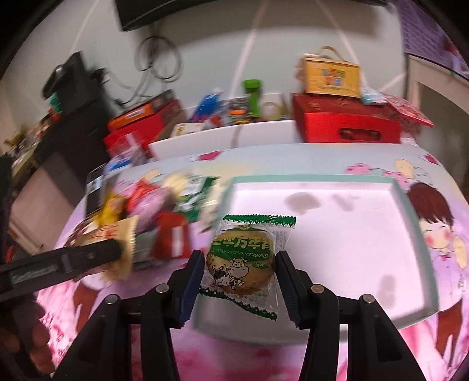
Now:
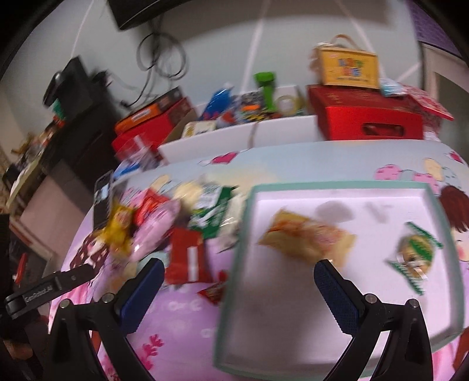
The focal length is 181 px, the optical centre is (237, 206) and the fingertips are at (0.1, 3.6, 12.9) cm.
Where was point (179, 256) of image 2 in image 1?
[165, 235]
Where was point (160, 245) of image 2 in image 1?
[149, 226]
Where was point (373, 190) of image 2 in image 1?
[341, 183]
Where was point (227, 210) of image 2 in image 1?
[209, 196]
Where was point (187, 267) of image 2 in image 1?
[171, 244]
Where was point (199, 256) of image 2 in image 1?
[183, 235]
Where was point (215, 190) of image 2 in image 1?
[199, 180]
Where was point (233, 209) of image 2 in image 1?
[214, 194]
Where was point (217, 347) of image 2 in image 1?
[196, 315]
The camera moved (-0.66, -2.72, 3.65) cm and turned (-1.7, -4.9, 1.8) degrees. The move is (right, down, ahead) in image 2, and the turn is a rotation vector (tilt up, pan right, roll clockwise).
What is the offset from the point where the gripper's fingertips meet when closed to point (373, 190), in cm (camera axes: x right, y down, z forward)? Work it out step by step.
Match in image 1: (341, 183)
Lens distortion: large, but it has little effect on this depth
Without the rotation = (341, 183) rotated by (1.7, 4.9, -1.8) degrees = (362, 172)
Disparity in y = 172 - 190 = -18 px
Pixels from centre = 172 - 206 = -34 px
Depth = (focal length * move down - pixels from centre * move ahead) / disparity = (181 * (-2.72) - (-34) * 3.65) / (-18) = (-492.32 - (-124.1)) / (-18) = -368.22 / (-18) = 20.5 cm
Right of the camera: about 19.5 cm
Down from the camera: about -2.3 cm
Offset = (right, down, depth) - fingertips = (19.5, -2.3, 20.5) - (0.1, 3.6, 12.9) = (19.4, -5.9, 7.6) cm
Is that point where the fingertips would close? no
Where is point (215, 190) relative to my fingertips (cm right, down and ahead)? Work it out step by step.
Match in image 1: (199, 180)
Lens distortion: too large to triangulate
Estimated depth: about 24.7 cm
Right of the camera = (x - centre x) * depth / focal length = (215 - 237) * 24.7 / 181 = -3.0 cm
Down from the camera = (y - centre y) * depth / focal length = (190 - 206) * 24.7 / 181 = -2.2 cm
Offset = (right, down, depth) - fingertips = (-3.0, -2.2, 24.7) - (0.1, 3.6, 12.9) = (-3.1, -5.8, 11.8) cm
Is that point where the fingertips would close? no
